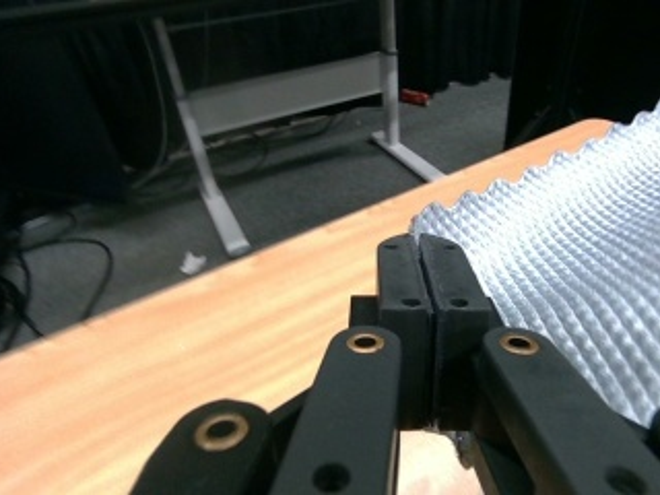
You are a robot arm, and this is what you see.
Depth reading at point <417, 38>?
2.07 m
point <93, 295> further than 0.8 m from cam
yes
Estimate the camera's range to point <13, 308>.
1.33 m
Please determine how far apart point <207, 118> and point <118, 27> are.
0.47 m
